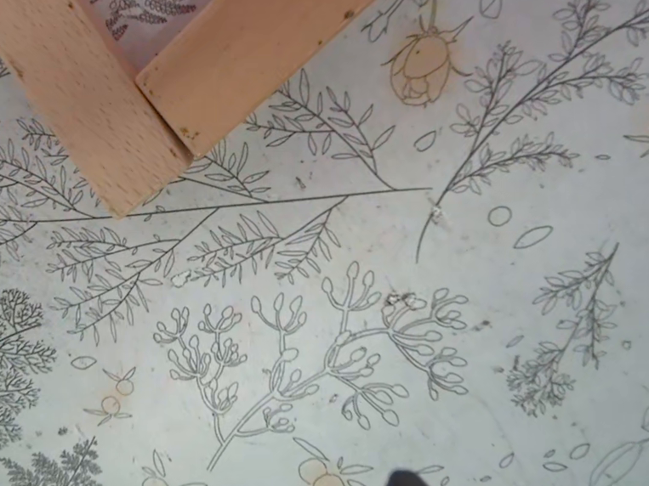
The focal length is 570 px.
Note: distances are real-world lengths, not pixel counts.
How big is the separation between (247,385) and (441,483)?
0.235ft

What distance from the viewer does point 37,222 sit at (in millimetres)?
181

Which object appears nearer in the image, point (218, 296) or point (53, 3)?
point (53, 3)

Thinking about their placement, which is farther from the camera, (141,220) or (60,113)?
(141,220)

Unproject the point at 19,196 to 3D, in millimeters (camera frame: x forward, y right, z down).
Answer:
(178, -104, -14)

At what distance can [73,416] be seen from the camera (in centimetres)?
20.2

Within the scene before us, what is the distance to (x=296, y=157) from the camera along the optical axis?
0.599 feet

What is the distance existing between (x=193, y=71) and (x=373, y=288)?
3.43 inches

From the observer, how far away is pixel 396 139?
18.3 centimetres

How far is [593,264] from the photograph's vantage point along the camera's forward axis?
19.9 centimetres

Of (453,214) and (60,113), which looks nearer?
(60,113)

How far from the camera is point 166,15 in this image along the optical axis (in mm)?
166

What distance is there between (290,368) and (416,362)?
0.041 meters

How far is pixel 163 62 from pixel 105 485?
149 millimetres

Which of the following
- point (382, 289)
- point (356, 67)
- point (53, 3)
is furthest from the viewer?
point (382, 289)

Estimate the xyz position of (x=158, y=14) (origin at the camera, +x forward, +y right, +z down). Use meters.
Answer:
(0.166, -0.051, -0.066)

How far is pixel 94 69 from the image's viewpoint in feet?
0.505

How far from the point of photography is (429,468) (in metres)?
0.216

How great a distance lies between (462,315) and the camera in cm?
20.1

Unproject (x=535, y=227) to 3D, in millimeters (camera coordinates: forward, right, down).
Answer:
(194, 60, -6)

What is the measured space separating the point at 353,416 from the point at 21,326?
0.120 m

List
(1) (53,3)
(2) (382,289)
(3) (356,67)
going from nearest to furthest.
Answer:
(1) (53,3) < (3) (356,67) < (2) (382,289)
